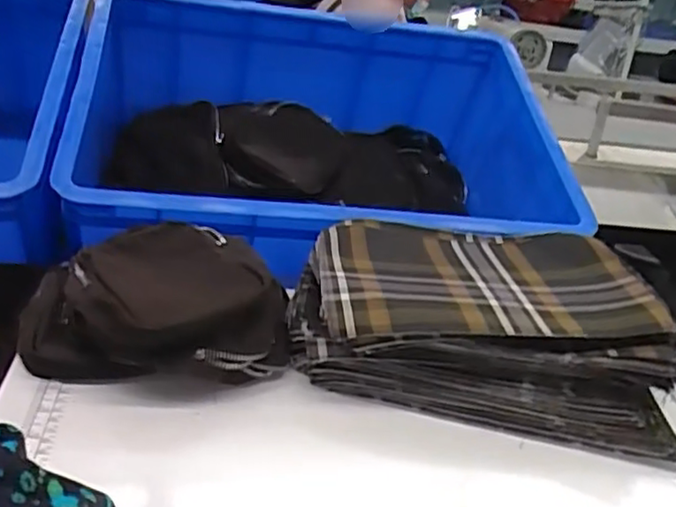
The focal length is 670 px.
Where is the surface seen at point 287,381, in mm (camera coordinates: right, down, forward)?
(-37, 95, 498)

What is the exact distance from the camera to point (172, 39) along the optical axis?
0.82 metres

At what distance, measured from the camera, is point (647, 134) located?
1154 mm

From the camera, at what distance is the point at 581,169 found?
1.10m

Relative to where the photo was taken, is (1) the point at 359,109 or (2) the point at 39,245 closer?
(2) the point at 39,245

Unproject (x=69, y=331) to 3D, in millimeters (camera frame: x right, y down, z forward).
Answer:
(-194, 56, 476)

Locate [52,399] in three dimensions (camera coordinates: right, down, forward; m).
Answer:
(-0.189, 0.097, 0.436)

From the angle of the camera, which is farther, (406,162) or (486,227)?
(406,162)

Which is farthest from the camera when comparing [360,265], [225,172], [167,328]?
[225,172]

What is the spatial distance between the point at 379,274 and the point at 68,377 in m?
0.24

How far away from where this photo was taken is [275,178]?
759mm

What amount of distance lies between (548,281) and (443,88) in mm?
435

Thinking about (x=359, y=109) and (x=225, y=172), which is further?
(x=359, y=109)

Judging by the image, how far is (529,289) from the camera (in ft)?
1.80

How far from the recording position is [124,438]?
16.77 inches

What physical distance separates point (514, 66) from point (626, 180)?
0.32 metres

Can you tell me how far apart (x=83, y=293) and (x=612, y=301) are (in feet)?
1.31

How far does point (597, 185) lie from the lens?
107.6 cm

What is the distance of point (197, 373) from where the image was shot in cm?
46.1

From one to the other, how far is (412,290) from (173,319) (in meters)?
0.18

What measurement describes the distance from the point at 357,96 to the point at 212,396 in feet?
1.83

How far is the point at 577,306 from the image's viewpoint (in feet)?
1.75

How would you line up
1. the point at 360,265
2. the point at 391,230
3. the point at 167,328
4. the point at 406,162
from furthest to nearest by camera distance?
the point at 406,162, the point at 391,230, the point at 360,265, the point at 167,328
